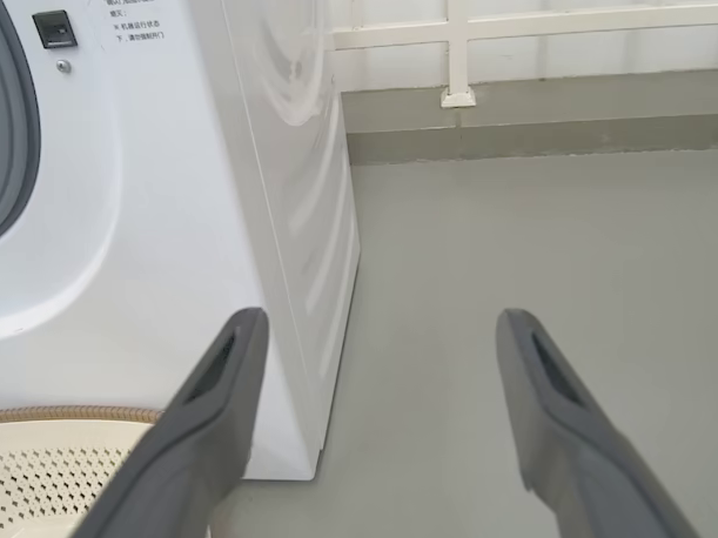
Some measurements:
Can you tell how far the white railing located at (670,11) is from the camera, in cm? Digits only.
101.1
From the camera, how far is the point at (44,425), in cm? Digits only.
53.0
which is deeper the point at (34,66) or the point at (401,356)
point at (401,356)
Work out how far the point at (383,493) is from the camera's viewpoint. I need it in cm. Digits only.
56.4
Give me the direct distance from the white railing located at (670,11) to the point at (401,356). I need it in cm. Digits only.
83.3
